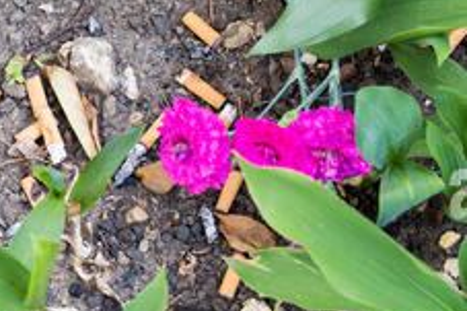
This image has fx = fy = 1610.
How wide must the gripper open to fit around the magenta flower bloom @ x=194, y=147? I need it in millimeters. Format: JSON
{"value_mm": 33}
Can you tell how far the magenta flower bloom @ x=194, y=147 is from the camera? I need it in millimeters. Format: JSON
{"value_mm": 565}
